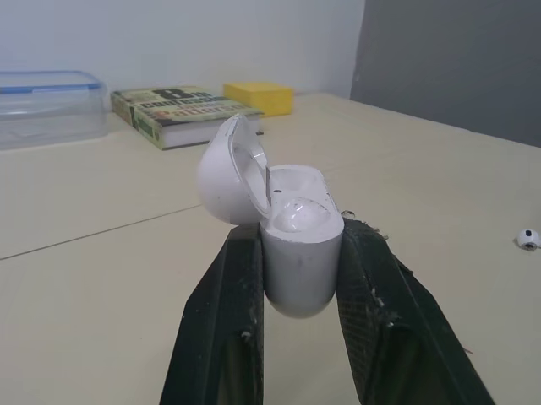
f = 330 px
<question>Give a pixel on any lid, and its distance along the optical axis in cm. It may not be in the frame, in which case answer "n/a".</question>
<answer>(226, 172), 7.8 centimeters</answer>
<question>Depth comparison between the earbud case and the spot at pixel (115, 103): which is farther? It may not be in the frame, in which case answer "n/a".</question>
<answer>the spot at pixel (115, 103)</answer>
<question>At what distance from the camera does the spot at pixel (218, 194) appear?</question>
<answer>about 8.0 centimeters</answer>
